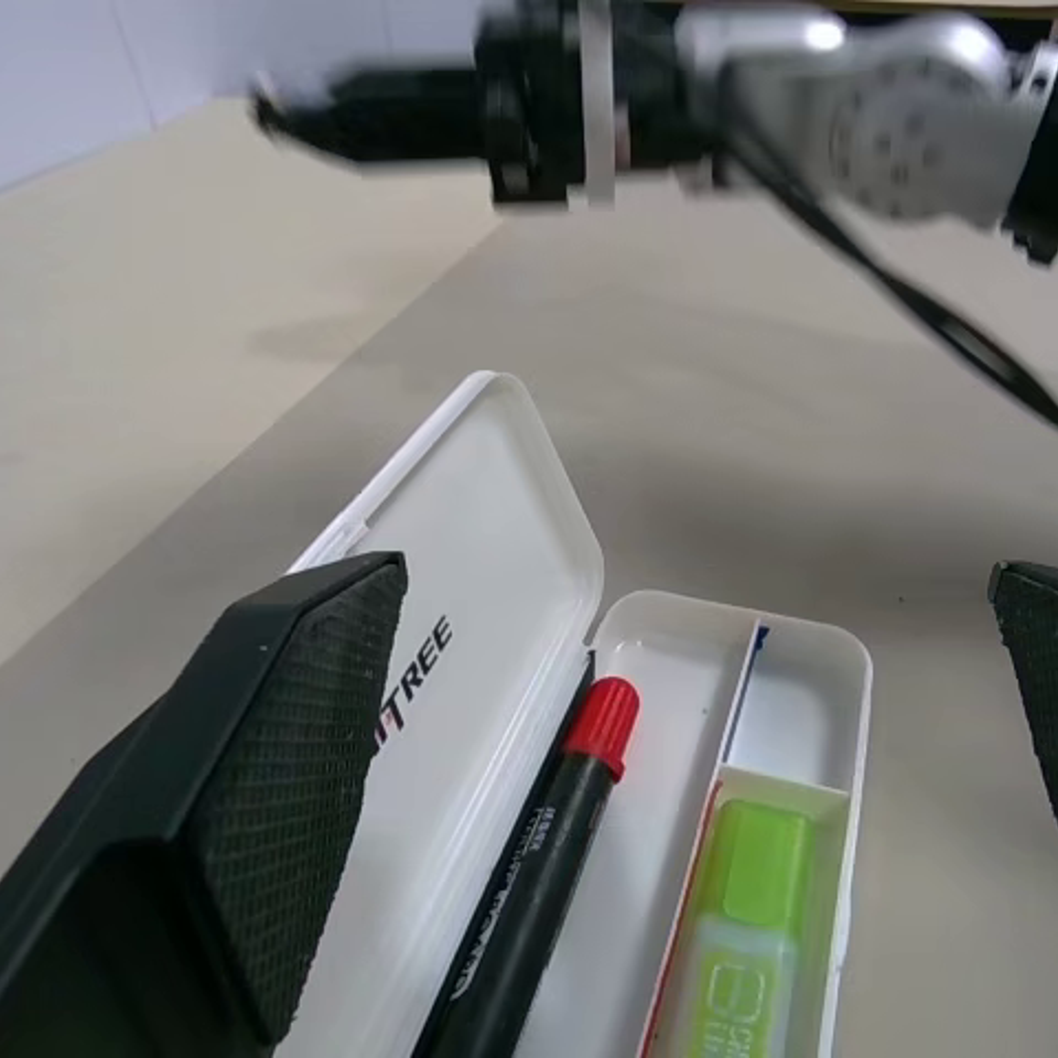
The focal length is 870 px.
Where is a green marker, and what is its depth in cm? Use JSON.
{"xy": [739, 953], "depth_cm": 19.3}
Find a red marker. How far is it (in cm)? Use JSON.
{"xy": [494, 990], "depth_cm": 19.0}
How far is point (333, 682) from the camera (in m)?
0.079
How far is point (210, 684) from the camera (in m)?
0.067
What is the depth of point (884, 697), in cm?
27.6
